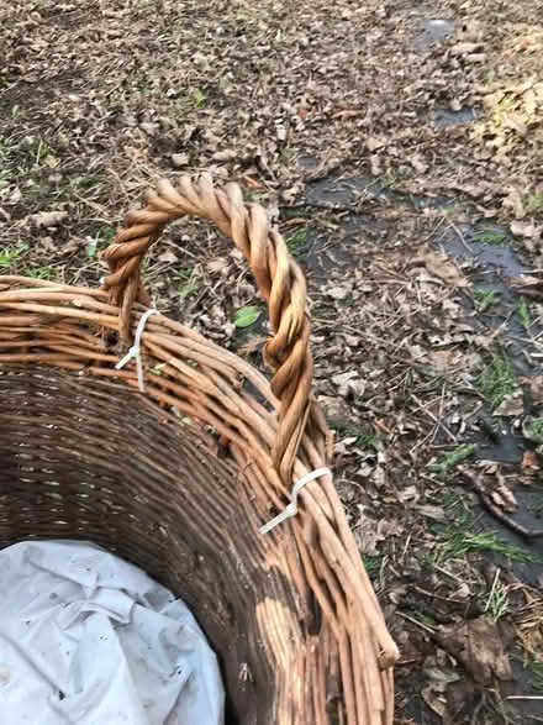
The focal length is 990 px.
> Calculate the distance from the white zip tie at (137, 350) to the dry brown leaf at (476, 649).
17.4 inches.
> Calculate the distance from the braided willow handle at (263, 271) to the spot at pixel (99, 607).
16.9 inches.
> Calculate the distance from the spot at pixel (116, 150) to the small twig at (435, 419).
28.2 inches.
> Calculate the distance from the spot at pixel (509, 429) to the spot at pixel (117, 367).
20.5 inches.
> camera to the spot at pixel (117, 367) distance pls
32.0 inches.
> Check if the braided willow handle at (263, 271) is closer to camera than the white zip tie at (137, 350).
Yes.
